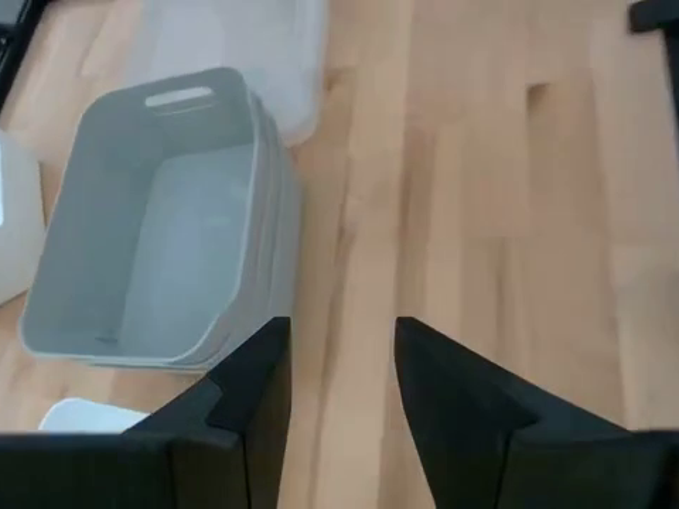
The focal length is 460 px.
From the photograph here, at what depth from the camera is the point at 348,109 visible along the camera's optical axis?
417 mm

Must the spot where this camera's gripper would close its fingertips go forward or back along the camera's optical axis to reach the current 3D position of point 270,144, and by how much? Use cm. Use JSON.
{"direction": "forward", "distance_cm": 20.7}

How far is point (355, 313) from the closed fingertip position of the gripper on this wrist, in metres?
0.240

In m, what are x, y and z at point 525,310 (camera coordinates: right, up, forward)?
(0.125, -0.038, 0.320)

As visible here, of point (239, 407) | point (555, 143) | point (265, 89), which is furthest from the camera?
point (265, 89)

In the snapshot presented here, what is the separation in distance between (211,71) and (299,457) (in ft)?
0.898

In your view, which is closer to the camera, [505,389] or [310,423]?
[505,389]

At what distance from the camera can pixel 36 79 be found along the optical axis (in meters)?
0.568

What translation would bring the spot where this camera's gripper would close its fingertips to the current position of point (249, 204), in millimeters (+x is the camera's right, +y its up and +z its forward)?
(-57, 51, 172)

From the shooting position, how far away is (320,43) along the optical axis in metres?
0.445

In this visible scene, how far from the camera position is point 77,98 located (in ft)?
1.740

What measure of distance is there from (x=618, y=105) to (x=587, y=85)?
28 millimetres

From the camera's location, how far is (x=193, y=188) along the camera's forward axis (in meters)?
0.379

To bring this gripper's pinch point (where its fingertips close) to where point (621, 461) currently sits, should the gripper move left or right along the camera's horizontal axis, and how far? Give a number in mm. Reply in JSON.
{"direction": "right", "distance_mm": 24}

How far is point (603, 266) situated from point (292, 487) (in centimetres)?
25.9

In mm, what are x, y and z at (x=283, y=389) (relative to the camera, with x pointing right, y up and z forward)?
(-11, -26, 87)

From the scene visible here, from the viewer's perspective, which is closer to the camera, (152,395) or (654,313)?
(654,313)

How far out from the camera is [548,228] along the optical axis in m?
0.335

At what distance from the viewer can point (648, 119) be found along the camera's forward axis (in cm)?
34.4

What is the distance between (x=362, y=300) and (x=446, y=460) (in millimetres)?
273

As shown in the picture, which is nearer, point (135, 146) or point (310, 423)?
point (310, 423)

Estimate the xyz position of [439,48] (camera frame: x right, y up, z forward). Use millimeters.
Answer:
(87, 182, 414)

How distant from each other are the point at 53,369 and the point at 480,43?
0.482 m

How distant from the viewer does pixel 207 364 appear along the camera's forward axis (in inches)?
10.17

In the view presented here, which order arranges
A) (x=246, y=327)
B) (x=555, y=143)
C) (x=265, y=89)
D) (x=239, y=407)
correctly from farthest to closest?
(x=265, y=89)
(x=555, y=143)
(x=246, y=327)
(x=239, y=407)

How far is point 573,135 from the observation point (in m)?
0.354

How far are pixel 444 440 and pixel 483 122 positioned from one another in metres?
0.343
